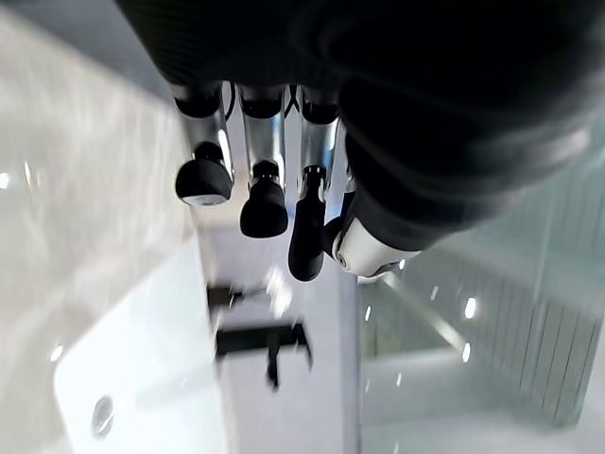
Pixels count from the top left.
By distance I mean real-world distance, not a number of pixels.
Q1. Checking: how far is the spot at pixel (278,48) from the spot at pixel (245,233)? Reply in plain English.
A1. Going straight from the spot at pixel (278,48) to the spot at pixel (245,233) covers 9.1 centimeters.

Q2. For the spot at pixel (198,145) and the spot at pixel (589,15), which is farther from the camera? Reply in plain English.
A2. As for the spot at pixel (198,145) and the spot at pixel (589,15), the farther away is the spot at pixel (198,145).

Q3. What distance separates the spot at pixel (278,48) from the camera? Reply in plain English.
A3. The depth of the spot at pixel (278,48) is 6.1 centimeters.

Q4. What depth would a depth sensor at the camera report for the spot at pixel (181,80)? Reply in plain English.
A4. Along the camera's viewing axis, the spot at pixel (181,80) is 7.8 centimeters out.

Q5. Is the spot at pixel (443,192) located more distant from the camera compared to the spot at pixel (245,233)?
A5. nope

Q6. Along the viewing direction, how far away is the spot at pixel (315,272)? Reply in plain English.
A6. From where the picture was taken, the spot at pixel (315,272) is about 13.1 centimeters away.

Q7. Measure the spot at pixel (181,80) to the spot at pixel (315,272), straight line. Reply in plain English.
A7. Straight-line distance, the spot at pixel (181,80) to the spot at pixel (315,272): 8.5 centimeters.

